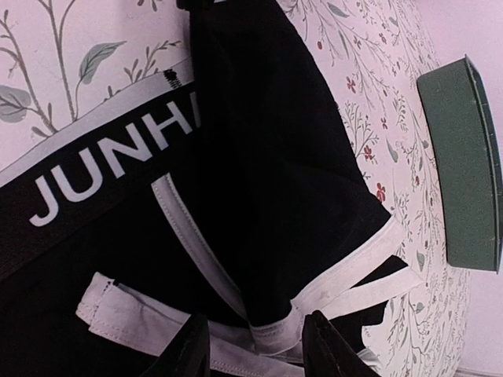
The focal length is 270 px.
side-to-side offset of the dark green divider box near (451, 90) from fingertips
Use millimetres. 251 right
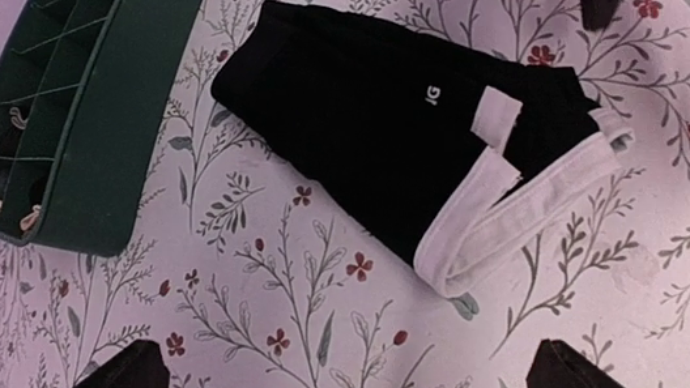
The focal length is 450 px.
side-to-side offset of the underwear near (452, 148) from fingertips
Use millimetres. 48 right
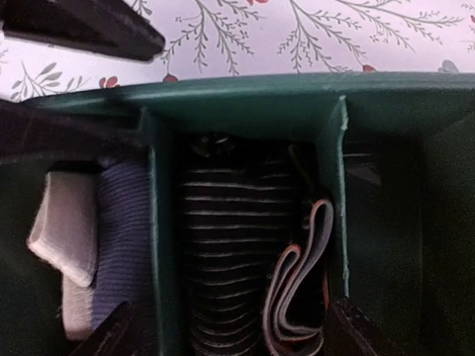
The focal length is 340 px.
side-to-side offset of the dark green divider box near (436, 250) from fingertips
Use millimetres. 99 right
